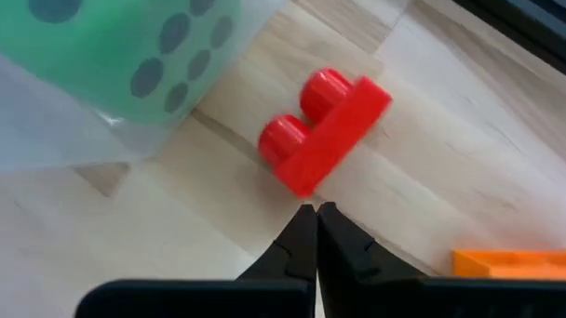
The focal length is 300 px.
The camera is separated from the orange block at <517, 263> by 14.3 cm.
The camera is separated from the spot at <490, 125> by 16.9 cm.
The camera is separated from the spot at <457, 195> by 16.7 cm.
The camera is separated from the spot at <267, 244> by 17.0 cm.
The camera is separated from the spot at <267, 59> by 17.5 cm.
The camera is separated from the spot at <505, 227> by 16.6 cm.
